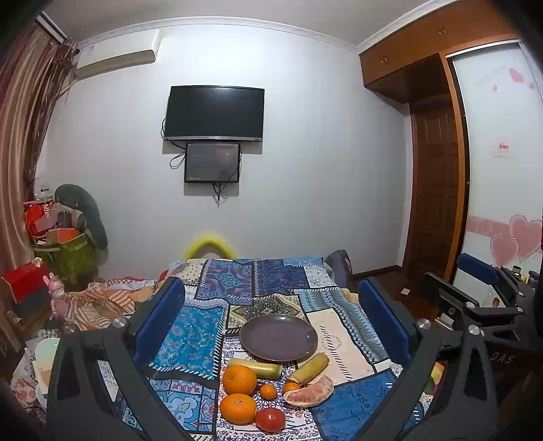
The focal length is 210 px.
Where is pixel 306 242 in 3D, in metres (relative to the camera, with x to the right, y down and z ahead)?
(0.290, 0.201, 1.753)

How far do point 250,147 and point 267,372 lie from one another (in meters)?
1.447

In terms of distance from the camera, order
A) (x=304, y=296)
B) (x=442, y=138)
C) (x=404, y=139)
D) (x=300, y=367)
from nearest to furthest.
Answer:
(x=300, y=367) < (x=304, y=296) < (x=442, y=138) < (x=404, y=139)

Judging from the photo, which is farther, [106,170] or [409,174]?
[409,174]

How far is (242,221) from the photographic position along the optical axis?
157.6cm

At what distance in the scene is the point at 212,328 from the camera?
1.550 ft

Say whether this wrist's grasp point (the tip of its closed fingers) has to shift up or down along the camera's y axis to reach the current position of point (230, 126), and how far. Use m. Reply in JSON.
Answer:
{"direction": "up", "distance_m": 0.696}

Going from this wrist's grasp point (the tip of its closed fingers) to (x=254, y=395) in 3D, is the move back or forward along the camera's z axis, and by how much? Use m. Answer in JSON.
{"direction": "forward", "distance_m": 0.156}

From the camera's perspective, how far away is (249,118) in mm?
1397

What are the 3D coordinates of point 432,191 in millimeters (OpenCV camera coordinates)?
(1654, -284, 1670)

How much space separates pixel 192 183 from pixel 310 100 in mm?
1178

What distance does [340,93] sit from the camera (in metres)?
1.622

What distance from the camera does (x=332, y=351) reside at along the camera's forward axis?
42.4 centimetres

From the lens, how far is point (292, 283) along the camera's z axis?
0.757 m

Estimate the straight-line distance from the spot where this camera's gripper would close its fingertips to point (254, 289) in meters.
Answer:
0.638

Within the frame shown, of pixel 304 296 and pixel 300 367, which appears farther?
pixel 304 296

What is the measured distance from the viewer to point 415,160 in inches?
73.11

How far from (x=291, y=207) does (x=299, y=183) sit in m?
0.204

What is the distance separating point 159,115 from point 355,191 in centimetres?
178.3

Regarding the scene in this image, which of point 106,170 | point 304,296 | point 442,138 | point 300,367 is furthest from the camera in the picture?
point 442,138

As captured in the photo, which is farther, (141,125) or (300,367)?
(141,125)

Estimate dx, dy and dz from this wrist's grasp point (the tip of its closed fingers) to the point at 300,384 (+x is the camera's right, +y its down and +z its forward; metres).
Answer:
(0.054, 0.283, 0.173)

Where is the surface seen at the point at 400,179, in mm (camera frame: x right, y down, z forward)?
(1422, -429, 1973)

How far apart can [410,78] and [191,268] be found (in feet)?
7.136

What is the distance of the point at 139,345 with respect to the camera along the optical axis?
6.0cm

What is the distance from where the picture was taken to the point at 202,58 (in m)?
1.256

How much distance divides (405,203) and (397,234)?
373mm
